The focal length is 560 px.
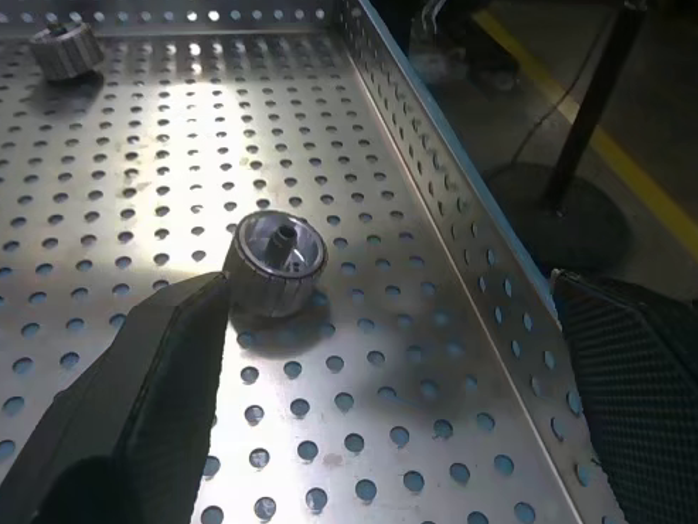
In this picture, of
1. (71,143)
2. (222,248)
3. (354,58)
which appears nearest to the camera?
(222,248)

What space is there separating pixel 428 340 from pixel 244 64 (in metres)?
0.221

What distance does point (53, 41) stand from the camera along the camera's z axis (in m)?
0.286

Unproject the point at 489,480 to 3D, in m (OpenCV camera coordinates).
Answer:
(0.042, 0.066, 0.169)

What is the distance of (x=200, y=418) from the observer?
0.084 m

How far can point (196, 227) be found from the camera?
9.19 inches

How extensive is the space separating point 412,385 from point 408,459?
0.086 feet

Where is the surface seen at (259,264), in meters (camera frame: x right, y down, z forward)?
(-0.031, 0.001, 0.189)

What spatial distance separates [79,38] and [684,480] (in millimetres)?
325

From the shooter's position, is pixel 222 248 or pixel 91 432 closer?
pixel 91 432

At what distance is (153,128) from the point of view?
0.280 meters

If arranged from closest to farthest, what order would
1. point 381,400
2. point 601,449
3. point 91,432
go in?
1. point 91,432
2. point 601,449
3. point 381,400

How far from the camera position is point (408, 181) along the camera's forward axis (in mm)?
269

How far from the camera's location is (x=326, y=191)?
257 millimetres

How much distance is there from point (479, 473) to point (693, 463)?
0.362 feet

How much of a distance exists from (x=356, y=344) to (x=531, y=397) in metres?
0.061

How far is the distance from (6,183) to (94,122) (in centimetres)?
5.8

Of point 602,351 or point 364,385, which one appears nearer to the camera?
point 602,351

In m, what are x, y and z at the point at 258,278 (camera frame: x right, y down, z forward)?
(-0.031, 0.006, 0.190)

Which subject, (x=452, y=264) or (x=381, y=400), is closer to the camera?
(x=381, y=400)

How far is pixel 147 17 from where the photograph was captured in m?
0.350

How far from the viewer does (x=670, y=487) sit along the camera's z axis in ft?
0.233

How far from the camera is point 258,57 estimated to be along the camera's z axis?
1.136 feet
